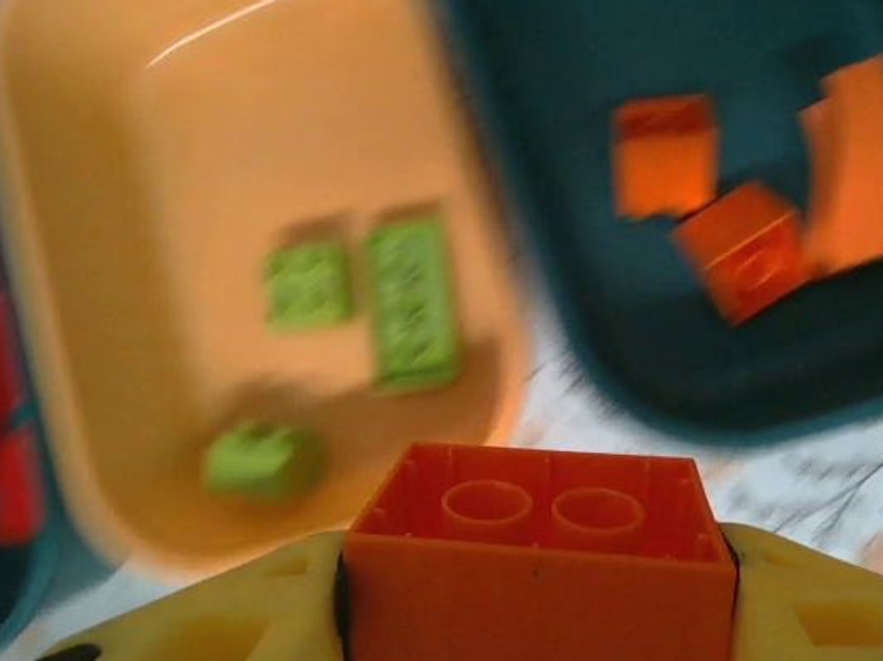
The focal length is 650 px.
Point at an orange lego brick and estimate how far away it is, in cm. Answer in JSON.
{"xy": [538, 566], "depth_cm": 7.2}
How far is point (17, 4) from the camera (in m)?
0.243
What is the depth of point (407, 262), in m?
0.258
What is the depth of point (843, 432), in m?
0.239
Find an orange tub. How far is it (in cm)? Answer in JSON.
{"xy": [154, 170], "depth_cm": 28.9}
